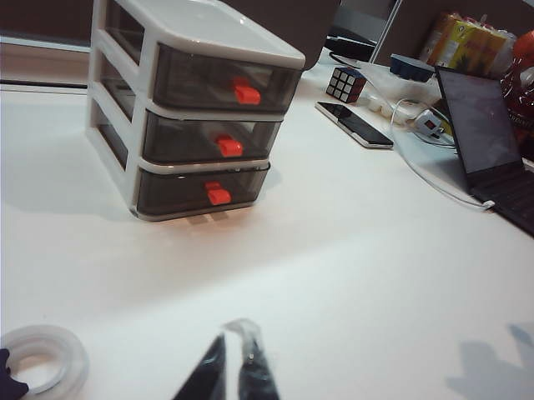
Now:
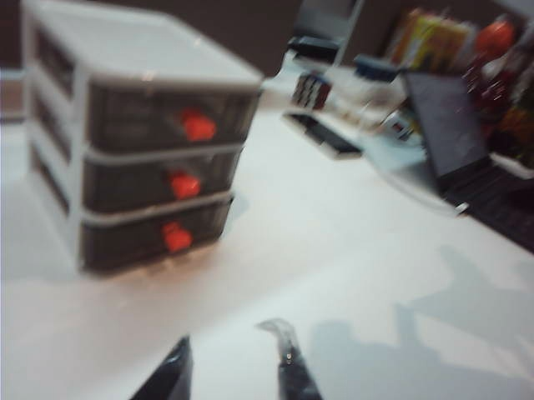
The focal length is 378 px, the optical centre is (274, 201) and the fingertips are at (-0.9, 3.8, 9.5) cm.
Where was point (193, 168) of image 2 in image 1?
[236, 134]
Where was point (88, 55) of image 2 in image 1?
[157, 21]
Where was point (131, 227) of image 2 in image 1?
[180, 179]
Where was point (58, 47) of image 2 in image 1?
[132, 13]
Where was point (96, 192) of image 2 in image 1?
[153, 144]
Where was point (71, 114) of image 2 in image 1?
[137, 72]
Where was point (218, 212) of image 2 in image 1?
[255, 177]
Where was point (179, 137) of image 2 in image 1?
[228, 102]
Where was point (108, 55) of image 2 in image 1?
[173, 22]
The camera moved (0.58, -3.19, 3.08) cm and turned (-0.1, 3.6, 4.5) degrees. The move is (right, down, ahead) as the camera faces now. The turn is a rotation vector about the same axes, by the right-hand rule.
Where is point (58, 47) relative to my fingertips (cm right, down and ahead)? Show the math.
In image 1: (132, 13)
Lens distortion: small
Corrected for the turn = (132, 13) rotated by (0.1, -3.6, -4.5) degrees = (89, 20)
Disparity in x = 89 - 58 = 31 px
Pixels from centre = 89 - 274 = -185 px
Depth = (focal length * move right - pixels from centre * move ahead) / disparity = (378 * 0.58 - (-185) * 3.08) / 31 = (219.24 - (-569.8)) / 31 = 789.04 / 31 = 25.5 cm
Right of the camera ≈ -14.4 cm
Down from the camera ≈ -10.3 cm
Offset = (right, down, depth) - fingertips = (-14.4, -10.3, 25.5) - (-0.9, 3.8, 9.5) = (-13.5, -14.1, 16.0) cm
Would the fingertips close on that exact spot? no
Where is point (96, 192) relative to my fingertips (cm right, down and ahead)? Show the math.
In image 1: (153, 144)
Lens distortion: small
Corrected for the turn = (153, 144) rotated by (0.1, -3.6, -4.5) degrees = (122, 153)
Disparity in y = 153 - 192 = -39 px
Pixels from centre = 153 - 201 = -48 px
Depth = (focal length * move down - pixels from centre * move ahead) / disparity = (378 * (-3.19) - (-48) * 3.08) / (-39) = (-1205.82 - (-147.84)) / (-39) = -1057.98 / (-39) = 27.1 cm
Right of the camera = (x - centre x) * depth / focal length = (96 - 274) * 27.1 / 378 = -12.8 cm
Down from the camera = (y - centre y) * depth / focal length = (192 - 201) * 27.1 / 378 = -0.6 cm
Offset = (right, down, depth) - fingertips = (-12.8, -0.6, 27.1) - (-0.9, 3.8, 9.5) = (-11.9, -4.4, 17.6) cm
Would the fingertips close on that exact spot? no
